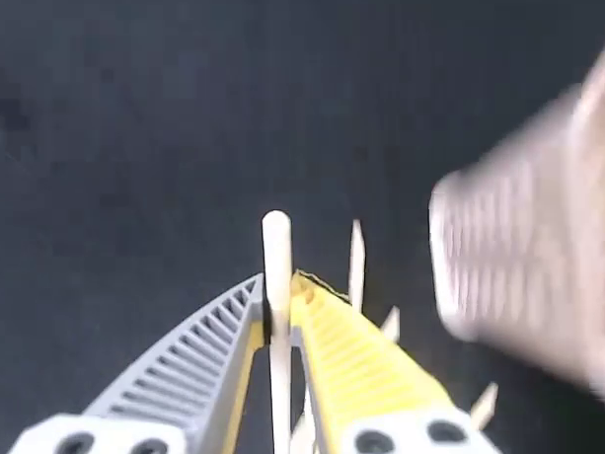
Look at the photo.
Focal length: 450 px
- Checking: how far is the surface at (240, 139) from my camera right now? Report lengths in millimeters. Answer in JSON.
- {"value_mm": 290}
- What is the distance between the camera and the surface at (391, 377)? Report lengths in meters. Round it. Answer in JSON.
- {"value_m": 0.09}
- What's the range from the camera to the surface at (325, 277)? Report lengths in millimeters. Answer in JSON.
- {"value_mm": 276}
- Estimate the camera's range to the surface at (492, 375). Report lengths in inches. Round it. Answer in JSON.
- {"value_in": 10}
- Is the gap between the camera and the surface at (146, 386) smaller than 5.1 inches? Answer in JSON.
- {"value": true}
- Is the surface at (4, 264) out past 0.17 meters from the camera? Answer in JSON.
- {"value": true}
